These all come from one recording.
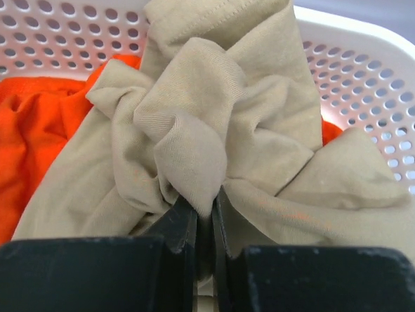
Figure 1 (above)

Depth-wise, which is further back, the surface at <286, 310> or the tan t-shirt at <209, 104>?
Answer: the tan t-shirt at <209, 104>
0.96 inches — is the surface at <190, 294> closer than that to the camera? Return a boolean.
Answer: false
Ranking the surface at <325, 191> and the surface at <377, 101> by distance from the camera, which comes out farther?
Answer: the surface at <377, 101>
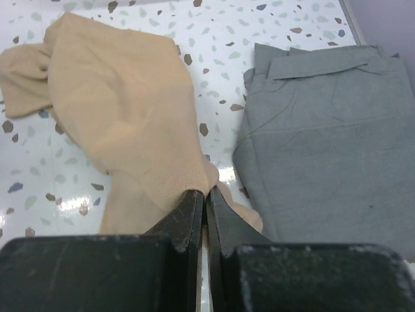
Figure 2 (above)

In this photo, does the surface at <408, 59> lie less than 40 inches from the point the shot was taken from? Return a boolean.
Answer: true
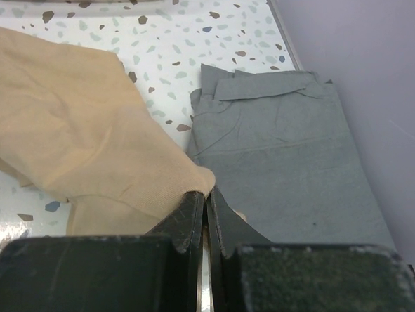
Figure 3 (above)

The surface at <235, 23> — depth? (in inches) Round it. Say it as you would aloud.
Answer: twenty inches
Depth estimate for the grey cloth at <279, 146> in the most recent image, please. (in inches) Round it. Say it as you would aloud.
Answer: sixteen inches
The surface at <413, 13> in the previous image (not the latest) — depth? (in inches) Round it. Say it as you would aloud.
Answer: sixteen inches
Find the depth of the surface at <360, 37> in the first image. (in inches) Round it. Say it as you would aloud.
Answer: seven inches
